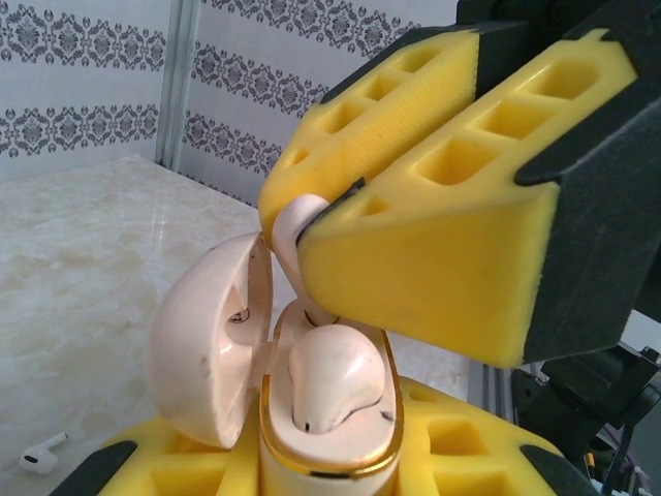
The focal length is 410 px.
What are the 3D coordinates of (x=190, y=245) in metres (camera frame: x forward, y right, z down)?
(0.584, -0.191, -0.009)

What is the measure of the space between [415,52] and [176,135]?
841 millimetres

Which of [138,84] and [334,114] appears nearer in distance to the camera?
[334,114]

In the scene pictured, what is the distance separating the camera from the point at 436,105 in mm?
92

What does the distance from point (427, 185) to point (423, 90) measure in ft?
0.119

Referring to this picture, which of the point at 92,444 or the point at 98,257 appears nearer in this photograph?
the point at 92,444

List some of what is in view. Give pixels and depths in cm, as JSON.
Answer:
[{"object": "open charging case", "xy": [201, 358], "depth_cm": 5.7}]

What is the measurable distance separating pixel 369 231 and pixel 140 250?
53.8 cm

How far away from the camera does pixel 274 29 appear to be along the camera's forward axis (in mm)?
714

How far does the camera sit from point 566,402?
414 millimetres

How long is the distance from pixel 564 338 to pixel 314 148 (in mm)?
61

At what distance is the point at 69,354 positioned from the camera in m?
0.367

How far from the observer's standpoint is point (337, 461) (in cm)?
5.3

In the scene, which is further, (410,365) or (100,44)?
(100,44)

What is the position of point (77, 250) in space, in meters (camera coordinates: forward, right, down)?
(0.499, -0.304, -0.001)

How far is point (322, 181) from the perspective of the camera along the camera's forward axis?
8.5 cm

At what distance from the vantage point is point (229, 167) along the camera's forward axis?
0.842 meters

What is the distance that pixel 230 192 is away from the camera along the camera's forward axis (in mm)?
860
